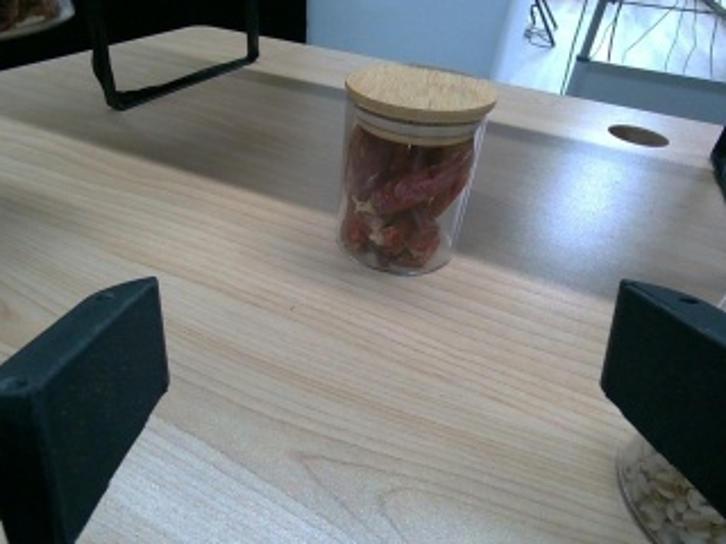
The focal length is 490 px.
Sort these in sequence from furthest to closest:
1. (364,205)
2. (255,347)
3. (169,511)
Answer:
(364,205) → (255,347) → (169,511)

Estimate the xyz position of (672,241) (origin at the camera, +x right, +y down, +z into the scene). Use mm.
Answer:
(189, -19, 309)

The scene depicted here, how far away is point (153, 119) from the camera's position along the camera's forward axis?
377 millimetres

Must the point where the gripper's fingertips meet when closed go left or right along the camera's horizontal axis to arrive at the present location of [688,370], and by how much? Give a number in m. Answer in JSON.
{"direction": "right", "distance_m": 0.048}

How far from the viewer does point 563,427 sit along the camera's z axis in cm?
18.7

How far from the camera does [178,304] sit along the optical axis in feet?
0.713

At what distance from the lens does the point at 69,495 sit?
6.1 cm

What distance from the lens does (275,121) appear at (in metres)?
0.397

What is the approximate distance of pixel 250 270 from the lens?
24.1cm

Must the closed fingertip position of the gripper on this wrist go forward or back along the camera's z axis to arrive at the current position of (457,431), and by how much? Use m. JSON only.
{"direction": "forward", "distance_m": 0.068}

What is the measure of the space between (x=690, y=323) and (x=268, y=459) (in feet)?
0.425

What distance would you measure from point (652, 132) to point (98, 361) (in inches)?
20.48

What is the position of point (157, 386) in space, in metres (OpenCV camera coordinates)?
(-0.038, 0.021, 0.089)

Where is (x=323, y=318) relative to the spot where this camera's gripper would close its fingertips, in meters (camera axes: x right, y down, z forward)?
(-0.021, 0.012, 0.108)

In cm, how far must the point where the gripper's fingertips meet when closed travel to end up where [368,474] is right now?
7.7

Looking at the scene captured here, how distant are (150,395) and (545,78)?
11.760ft

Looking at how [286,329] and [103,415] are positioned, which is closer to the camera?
[103,415]

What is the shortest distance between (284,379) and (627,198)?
0.283 meters

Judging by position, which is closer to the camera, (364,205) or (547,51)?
(364,205)

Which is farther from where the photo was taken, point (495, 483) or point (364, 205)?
point (364, 205)

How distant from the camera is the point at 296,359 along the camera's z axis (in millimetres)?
199

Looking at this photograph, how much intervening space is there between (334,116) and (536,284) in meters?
0.237

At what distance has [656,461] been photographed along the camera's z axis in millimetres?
152

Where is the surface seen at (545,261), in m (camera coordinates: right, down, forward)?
(0.100, -0.006, 0.276)

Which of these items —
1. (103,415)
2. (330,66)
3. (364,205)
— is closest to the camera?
(103,415)

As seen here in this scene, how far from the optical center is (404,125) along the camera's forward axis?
0.208m

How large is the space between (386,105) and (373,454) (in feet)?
0.447
